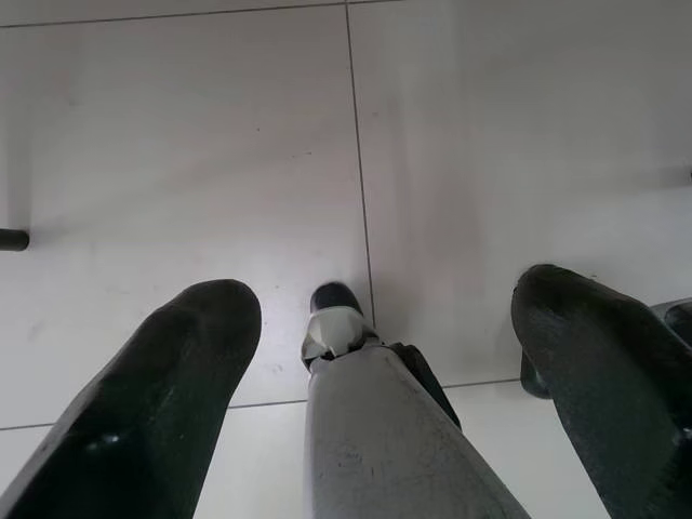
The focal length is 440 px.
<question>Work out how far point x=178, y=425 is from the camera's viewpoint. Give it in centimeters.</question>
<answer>approximately 6.6 centimeters</answer>
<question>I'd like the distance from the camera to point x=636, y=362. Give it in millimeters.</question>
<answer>approximately 65 millimeters</answer>
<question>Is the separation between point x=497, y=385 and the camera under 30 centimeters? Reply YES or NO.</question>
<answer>NO</answer>
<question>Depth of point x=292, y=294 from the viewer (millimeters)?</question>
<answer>approximately 610 millimeters</answer>
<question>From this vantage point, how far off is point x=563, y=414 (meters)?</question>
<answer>approximately 0.087 meters</answer>
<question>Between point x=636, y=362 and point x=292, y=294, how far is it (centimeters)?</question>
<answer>approximately 55.9 centimeters</answer>
